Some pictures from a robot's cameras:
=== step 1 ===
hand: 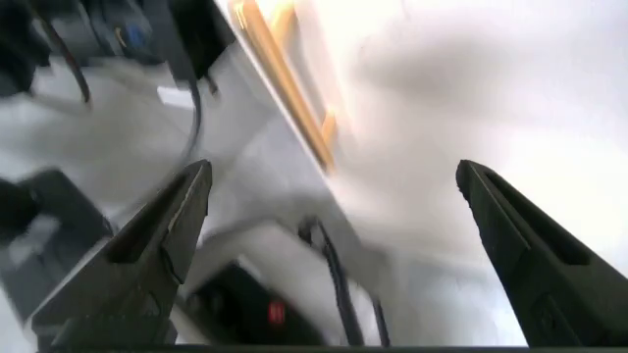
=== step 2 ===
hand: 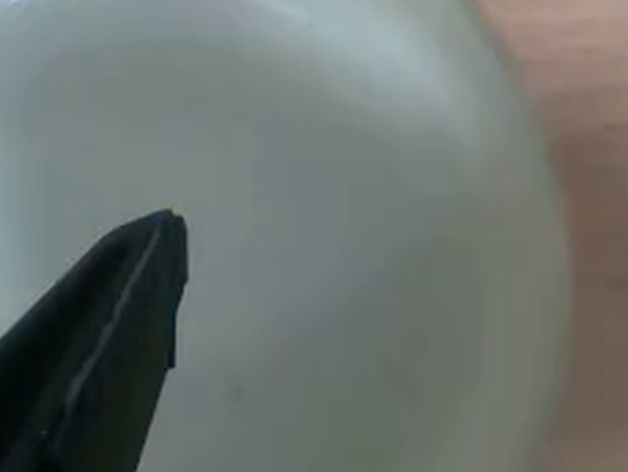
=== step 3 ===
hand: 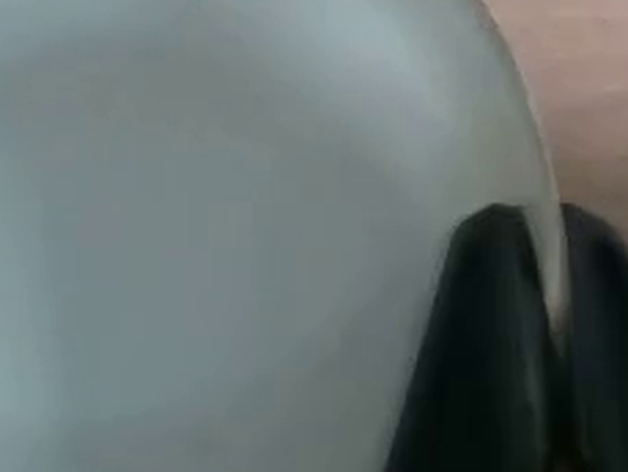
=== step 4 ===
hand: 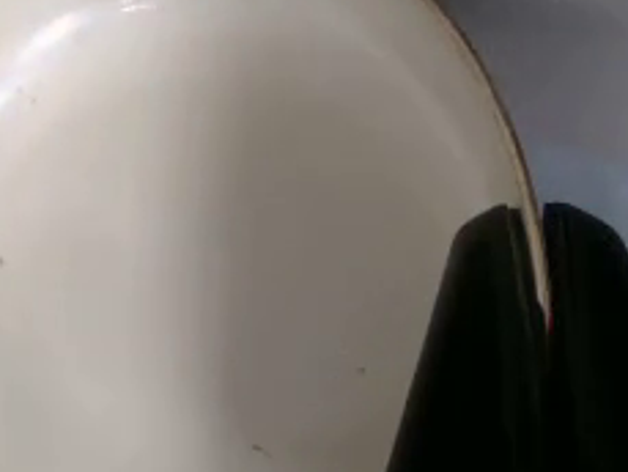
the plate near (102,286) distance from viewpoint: 172 millimetres
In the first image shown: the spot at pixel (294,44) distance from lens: 425 millimetres
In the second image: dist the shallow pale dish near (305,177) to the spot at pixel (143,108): 36 millimetres
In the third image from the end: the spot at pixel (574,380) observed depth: 153 millimetres
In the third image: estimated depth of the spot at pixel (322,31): 139 millimetres
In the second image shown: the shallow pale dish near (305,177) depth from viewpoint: 171 millimetres
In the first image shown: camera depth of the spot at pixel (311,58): 432 millimetres
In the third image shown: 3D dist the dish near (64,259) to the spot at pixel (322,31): 53 millimetres
